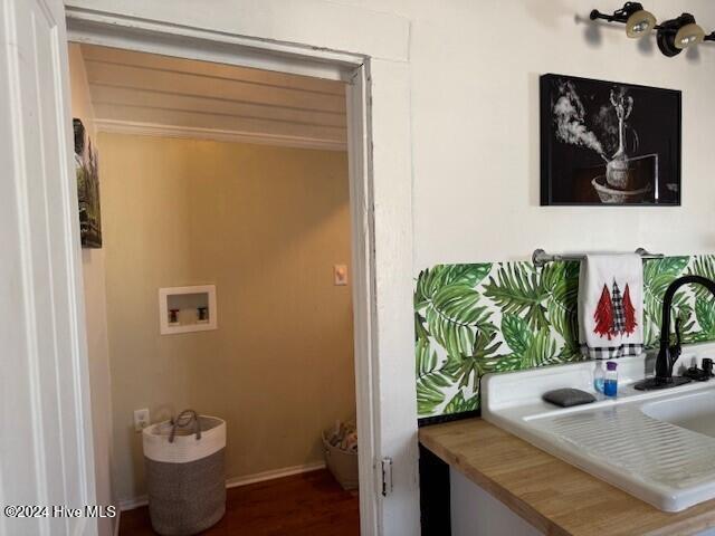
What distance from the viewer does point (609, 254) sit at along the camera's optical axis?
133 cm

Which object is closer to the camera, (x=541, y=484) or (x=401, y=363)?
(x=541, y=484)

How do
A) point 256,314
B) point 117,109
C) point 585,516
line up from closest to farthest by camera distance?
point 585,516 → point 117,109 → point 256,314

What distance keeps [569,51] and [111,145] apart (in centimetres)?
206

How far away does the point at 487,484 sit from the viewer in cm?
89

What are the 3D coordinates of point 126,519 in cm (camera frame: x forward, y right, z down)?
(228, -116, 126)

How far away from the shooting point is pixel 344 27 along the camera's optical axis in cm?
106

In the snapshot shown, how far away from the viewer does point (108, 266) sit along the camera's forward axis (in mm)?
2281

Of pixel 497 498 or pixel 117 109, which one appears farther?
pixel 117 109

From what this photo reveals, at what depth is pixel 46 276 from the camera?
0.63m

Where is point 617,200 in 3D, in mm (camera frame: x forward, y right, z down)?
(1342, 768, -200)

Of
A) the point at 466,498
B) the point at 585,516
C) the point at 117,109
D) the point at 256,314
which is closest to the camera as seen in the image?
the point at 585,516

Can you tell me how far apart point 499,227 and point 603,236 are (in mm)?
373

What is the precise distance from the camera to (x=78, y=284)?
2.69 feet

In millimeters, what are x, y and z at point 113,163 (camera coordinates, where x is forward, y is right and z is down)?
(2262, -1216, -520)

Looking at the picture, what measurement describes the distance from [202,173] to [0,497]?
218cm

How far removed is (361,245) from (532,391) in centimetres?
61

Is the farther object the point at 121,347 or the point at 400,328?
the point at 121,347

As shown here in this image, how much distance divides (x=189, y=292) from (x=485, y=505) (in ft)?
6.20

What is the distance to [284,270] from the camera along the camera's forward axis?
2.63 metres

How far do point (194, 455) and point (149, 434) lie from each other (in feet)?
0.82

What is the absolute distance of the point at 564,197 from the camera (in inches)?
50.1

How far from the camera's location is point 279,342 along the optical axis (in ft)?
8.68
